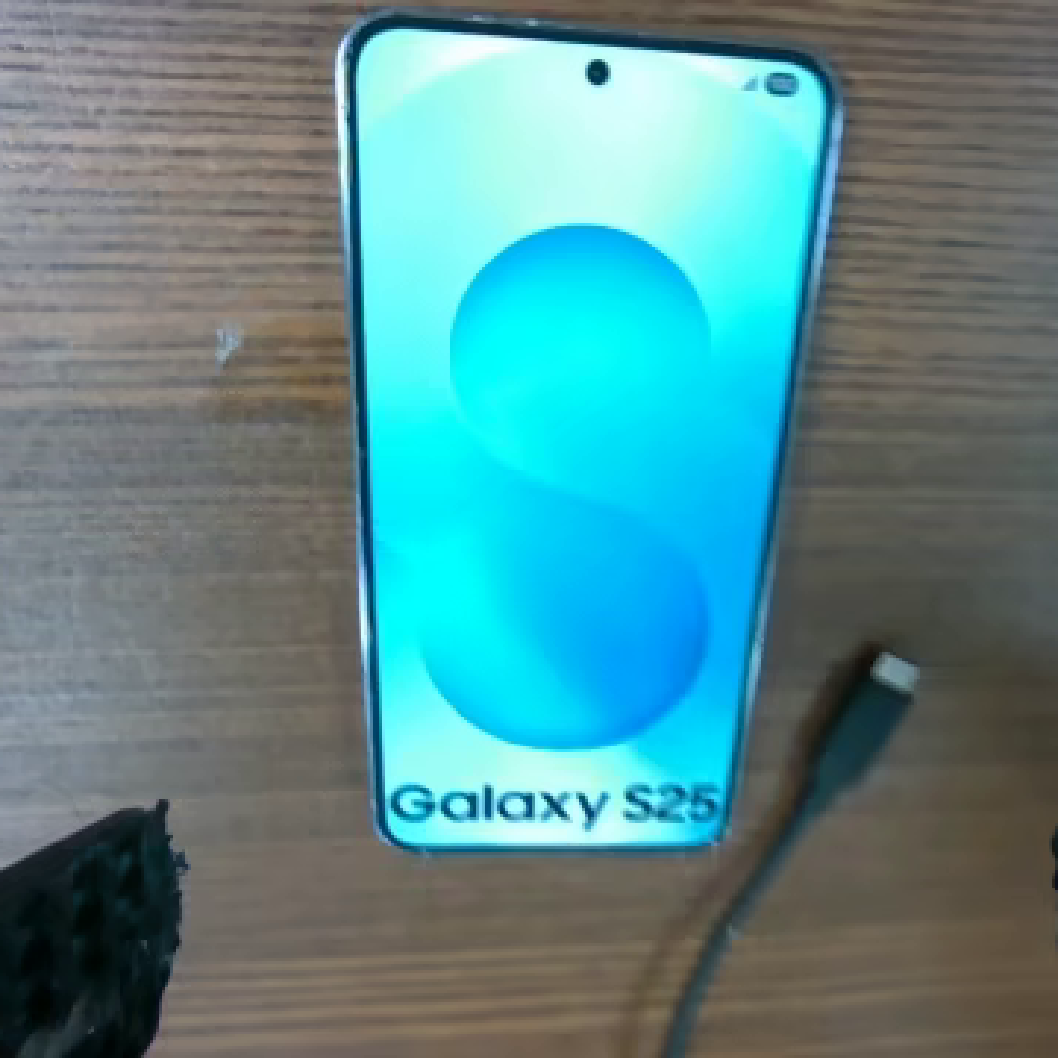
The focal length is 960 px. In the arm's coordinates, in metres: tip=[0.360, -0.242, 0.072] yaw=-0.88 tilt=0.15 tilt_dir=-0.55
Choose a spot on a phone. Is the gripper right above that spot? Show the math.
Phone: pixel (589, 171)
Spot straight below the gripper: (573, 557)
Error right in the image ≈ 0.003 m
Error up in the image ≈ 0.062 m
Image right, in the arm's axes = (cos(yaw), sin(yaw)) = (cos(-0.88), sin(-0.88)) = (0.637, -0.771)
Image up, in the arm's axes = (-sin(yaw), cos(yaw)) = (0.771, 0.637)
Move = error right × image right + error up × image up = 0.003 × (0.637, -0.771) + 0.062 × (0.771, 0.637) = (0.050, 0.037) m
New position = tip + move = (0.360, -0.242) + (0.050, 0.037) = (0.410, -0.205) m
Distance to move = √(0.050² + 0.037²) = 0.062 m
Lined up (within 0.02 m)? 0.062 ≥ 0.02, so no
